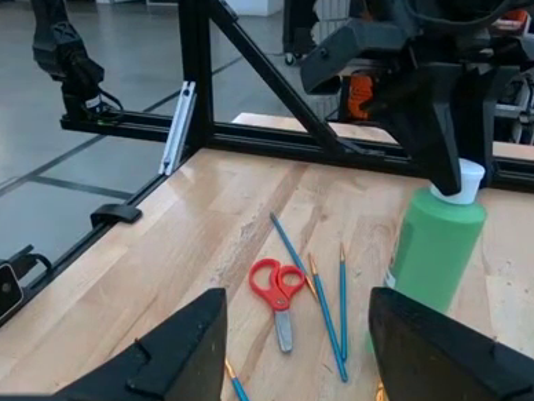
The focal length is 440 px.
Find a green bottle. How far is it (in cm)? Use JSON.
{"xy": [442, 223], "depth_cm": 28.1}
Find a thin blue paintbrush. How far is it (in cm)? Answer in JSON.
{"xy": [317, 281], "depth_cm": 45.0}
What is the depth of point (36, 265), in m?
0.46
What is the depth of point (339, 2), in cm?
251.0
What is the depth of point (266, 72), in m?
0.65
